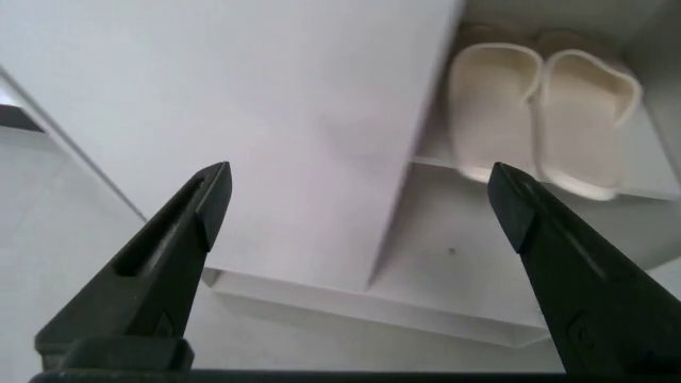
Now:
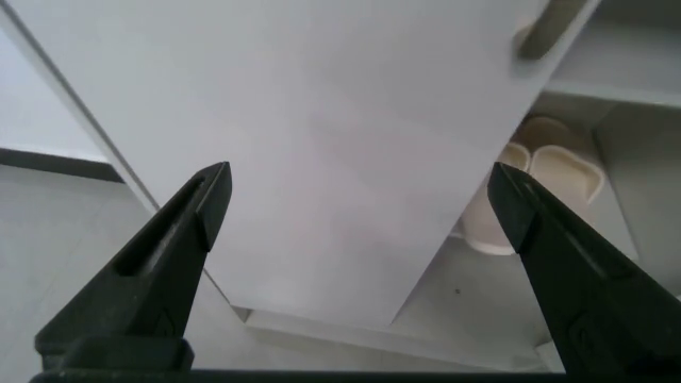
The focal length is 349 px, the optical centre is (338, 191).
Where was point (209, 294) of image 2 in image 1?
hidden
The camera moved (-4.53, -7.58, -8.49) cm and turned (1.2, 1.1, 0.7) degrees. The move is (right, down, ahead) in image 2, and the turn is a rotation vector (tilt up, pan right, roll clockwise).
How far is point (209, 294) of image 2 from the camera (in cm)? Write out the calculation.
Same point in image 1: hidden, so can't triangulate
Depth: about 72.5 cm
